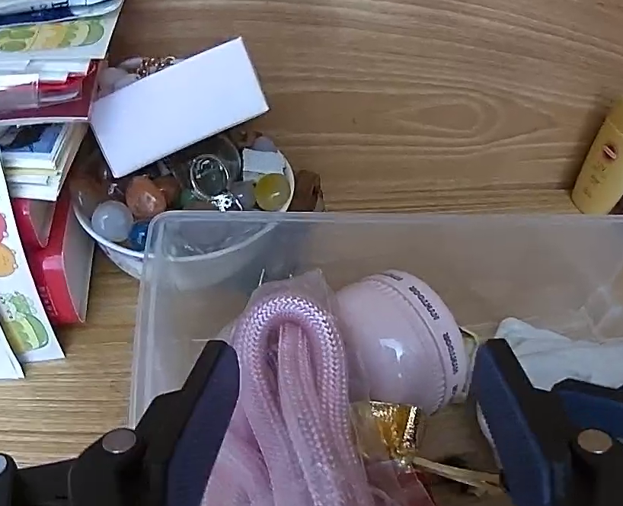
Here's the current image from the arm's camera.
distance from the spot at (468, 309) to the spot at (412, 373)? Use millimetres.
Answer:
around 99 mm
distance from the spot at (305, 372) to the spot at (201, 62)? Use millimetres.
Answer:
around 121 mm
distance from the spot at (330, 109) to the spot at (465, 363)? Use millimetres.
Answer:
around 174 mm
Camera distance of the spot at (305, 372)? Use millimetres.
Answer:
around 141 mm
Would you say the spot at (305, 382) or the spot at (201, 62) is farther from the camera?
Answer:
the spot at (201, 62)
is the spot at (468, 309) closer than 310 mm to the camera
Answer:
yep
